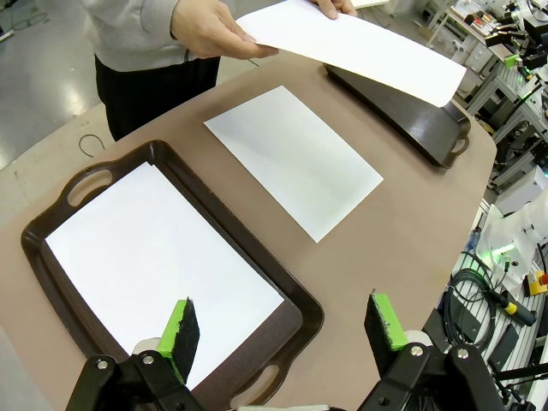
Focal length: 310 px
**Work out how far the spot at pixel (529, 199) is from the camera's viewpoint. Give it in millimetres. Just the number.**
1540

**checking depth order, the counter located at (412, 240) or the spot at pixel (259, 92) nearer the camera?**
counter located at (412, 240)

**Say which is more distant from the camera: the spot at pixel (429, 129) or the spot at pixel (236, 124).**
spot at pixel (429, 129)

